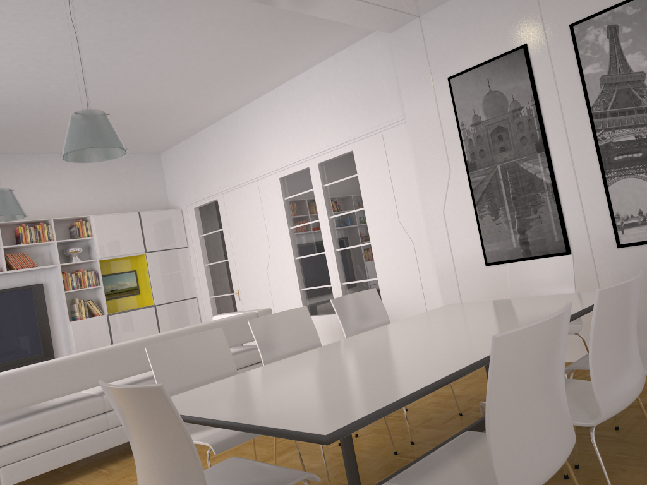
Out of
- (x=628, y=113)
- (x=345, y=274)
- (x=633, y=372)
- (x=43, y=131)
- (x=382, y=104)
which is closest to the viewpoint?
(x=633, y=372)

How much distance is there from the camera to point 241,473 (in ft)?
6.79

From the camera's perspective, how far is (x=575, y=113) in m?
4.42

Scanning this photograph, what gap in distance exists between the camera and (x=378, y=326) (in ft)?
13.2

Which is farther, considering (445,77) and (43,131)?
(43,131)

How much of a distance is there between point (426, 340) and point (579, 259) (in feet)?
7.77

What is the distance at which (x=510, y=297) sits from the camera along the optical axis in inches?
156

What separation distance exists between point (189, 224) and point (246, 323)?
4.26m

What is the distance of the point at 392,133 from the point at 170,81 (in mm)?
2560

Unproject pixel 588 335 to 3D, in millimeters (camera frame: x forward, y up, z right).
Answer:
(4512, -840, 2135)

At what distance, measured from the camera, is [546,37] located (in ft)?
14.9

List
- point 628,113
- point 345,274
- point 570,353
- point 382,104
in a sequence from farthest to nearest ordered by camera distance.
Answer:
point 345,274
point 382,104
point 570,353
point 628,113

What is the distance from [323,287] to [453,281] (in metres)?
2.04

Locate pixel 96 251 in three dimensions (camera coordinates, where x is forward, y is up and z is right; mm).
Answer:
(8140, -304, -3301)

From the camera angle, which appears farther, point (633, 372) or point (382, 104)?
point (382, 104)

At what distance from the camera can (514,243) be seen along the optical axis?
4.87 metres

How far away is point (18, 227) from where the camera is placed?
7.56m

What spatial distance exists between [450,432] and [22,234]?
21.2 ft

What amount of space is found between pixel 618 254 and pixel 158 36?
4334mm

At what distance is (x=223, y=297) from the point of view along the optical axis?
9.27 m

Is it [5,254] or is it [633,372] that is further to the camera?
[5,254]

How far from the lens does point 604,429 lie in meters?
3.09

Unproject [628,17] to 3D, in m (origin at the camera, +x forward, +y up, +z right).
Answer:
(4.07, 1.55, 2.22)
